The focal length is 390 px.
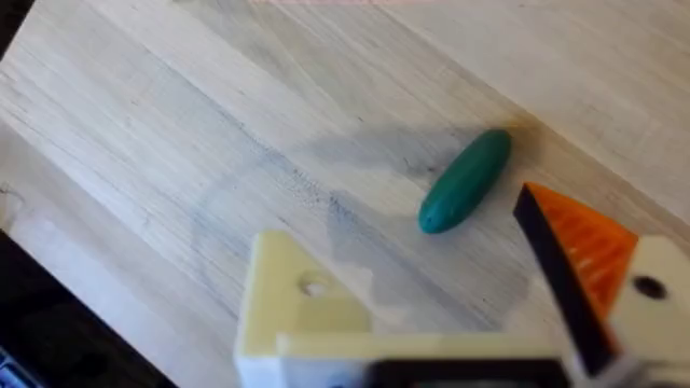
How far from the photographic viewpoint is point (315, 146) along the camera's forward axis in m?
0.332

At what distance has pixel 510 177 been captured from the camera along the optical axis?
303mm

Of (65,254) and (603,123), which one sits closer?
(603,123)

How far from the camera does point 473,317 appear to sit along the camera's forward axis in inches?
11.85

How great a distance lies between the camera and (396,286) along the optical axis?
311 mm

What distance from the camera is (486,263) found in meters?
0.302

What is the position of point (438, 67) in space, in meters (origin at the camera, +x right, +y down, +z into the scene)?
(0.078, -0.106, 0.318)

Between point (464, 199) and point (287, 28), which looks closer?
point (464, 199)

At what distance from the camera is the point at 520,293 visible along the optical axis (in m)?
0.296

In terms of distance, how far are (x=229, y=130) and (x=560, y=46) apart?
27.8 cm

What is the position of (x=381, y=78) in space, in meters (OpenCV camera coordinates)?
(0.033, -0.100, 0.327)

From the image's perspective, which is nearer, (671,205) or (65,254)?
(671,205)

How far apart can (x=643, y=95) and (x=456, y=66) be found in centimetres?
13.7

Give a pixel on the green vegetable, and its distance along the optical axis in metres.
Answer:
[466,179], 0.273 metres

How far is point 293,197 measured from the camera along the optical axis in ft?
1.087

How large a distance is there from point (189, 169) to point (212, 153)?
26mm

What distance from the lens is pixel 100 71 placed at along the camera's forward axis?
14.58 inches

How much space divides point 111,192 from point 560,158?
38.2 centimetres
